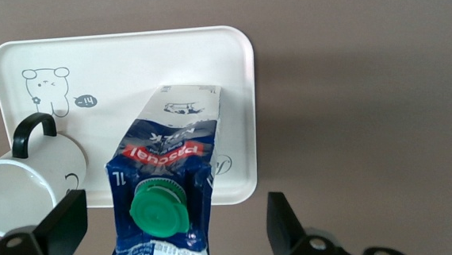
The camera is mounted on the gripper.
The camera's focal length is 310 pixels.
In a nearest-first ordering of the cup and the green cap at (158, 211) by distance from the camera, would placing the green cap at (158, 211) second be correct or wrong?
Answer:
wrong
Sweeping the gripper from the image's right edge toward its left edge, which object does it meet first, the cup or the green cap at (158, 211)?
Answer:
the green cap
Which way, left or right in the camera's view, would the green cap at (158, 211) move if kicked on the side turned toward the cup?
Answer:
right
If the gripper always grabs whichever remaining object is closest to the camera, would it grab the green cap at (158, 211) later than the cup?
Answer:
no
